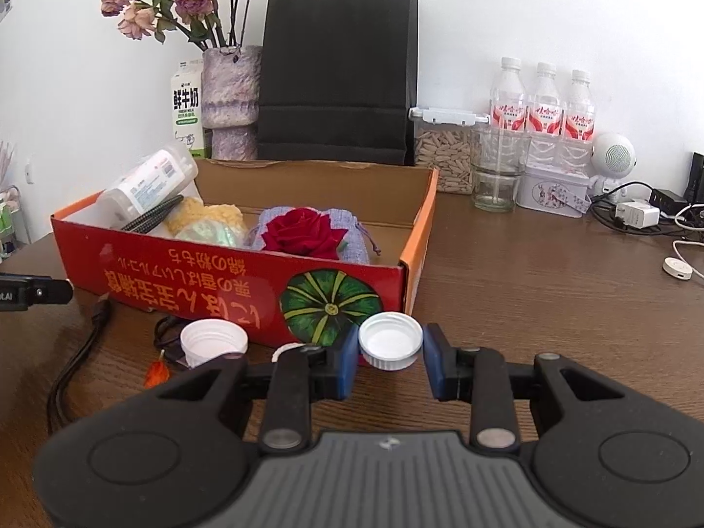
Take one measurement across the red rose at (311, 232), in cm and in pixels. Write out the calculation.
Actual size ≈ 5.2 cm
Edges: (266, 226), (343, 237)
Apparent size = √((343 − 266)² + (237 − 226)²) = 78 px
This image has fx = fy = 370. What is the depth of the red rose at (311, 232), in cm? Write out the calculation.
Distance from the camera = focal length × actual size / apparent size = 370 × 5.2 / 78 = 24.7 cm
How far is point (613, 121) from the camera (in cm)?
53.6
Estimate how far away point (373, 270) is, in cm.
17.6
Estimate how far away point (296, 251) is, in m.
0.224
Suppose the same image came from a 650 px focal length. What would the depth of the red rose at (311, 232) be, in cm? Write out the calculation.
Distance from the camera = focal length × actual size / apparent size = 650 × 5.2 / 78 = 43.3 cm
